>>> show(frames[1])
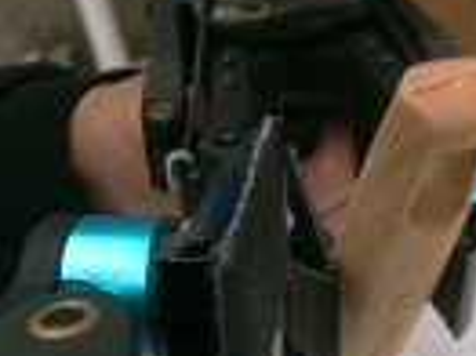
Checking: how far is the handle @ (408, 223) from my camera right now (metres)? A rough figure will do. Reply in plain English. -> In this image, the depth of the handle @ (408, 223) is roughly 0.12 m.
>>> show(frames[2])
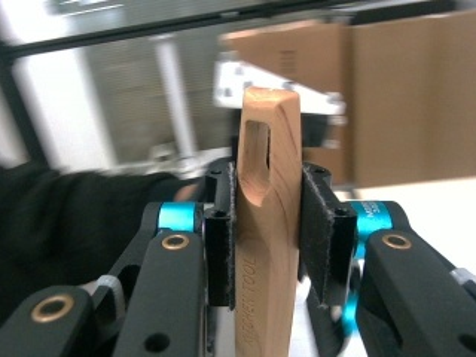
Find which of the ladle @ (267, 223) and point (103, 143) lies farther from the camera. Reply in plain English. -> Comparing point (103, 143) and the ladle @ (267, 223), the more distant object is point (103, 143).
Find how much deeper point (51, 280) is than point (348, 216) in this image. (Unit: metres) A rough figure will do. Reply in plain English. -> Measured from the camera, point (51, 280) sits behind point (348, 216) by 0.28 m.
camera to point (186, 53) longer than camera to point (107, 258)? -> Yes
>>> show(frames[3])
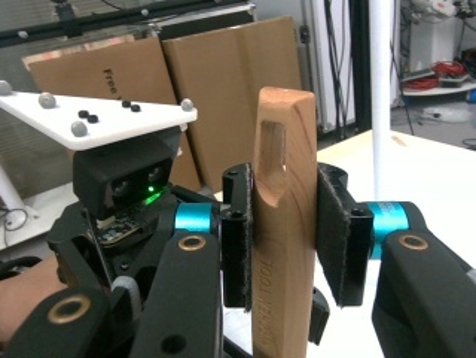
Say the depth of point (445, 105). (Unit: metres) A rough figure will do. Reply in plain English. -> The estimated depth of point (445, 105) from the camera is 2.53 m.
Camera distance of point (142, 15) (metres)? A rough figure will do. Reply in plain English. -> The z-distance from the camera to point (142, 15) is 1.01 m.
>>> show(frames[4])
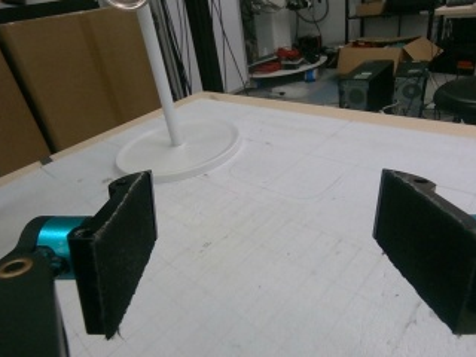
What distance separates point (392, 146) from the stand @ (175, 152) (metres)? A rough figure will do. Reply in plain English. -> The vector from point (392, 146) to the stand @ (175, 152) has a length of 0.31 m.
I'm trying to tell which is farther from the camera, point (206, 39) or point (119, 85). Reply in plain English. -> Of point (206, 39) and point (119, 85), the one with the larger depth is point (119, 85).
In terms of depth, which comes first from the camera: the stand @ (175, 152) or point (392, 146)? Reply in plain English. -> In the comparison between the stand @ (175, 152) and point (392, 146), the closer to the camera is point (392, 146).
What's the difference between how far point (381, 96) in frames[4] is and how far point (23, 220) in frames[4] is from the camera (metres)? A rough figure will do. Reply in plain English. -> From the viewpoint, point (381, 96) in frames[4] is farther than point (23, 220) in frames[4] by approximately 1.34 m.
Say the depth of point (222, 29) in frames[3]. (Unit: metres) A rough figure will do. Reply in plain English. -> Relative to the camera, point (222, 29) in frames[3] sits at a depth of 1.63 m.
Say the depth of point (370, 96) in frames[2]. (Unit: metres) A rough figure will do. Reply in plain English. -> Seen from the camera, point (370, 96) in frames[2] lies at a depth of 1.56 m.
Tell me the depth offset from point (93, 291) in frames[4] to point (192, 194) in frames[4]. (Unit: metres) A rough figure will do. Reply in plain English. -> Point (192, 194) in frames[4] sits deeper in the scene than point (93, 291) in frames[4], by 0.35 m.
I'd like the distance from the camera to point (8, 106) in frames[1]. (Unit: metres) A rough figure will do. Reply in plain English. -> From the lens, point (8, 106) in frames[1] is about 0.35 m away.
